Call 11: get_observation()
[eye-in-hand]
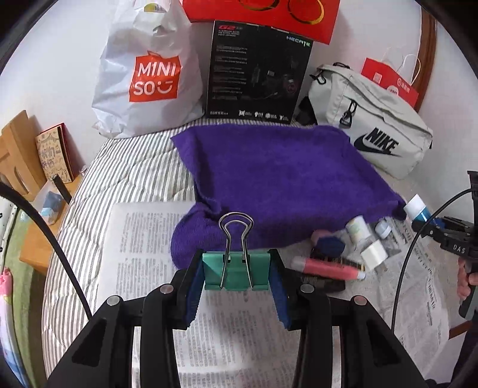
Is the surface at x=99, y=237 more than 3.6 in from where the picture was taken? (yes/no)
Yes
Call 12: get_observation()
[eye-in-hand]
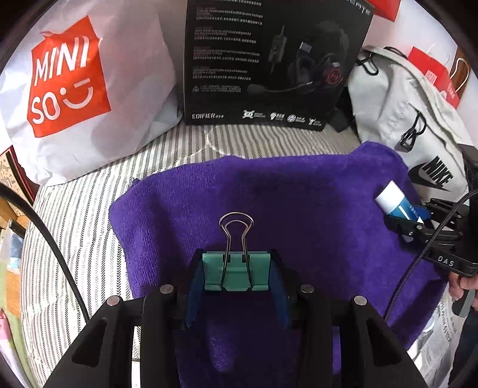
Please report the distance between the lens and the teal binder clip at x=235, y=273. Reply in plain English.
Its depth is about 4.3 in.
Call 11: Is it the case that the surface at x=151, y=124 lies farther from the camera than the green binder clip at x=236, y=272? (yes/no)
Yes
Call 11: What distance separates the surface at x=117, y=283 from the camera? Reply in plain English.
Roughly 5.7 in from the viewpoint.
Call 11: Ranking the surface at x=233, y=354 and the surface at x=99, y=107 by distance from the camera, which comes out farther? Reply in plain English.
The surface at x=99, y=107 is deeper.
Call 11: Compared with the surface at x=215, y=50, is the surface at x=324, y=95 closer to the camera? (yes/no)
No
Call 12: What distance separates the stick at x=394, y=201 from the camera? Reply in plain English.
6.1 in or so.
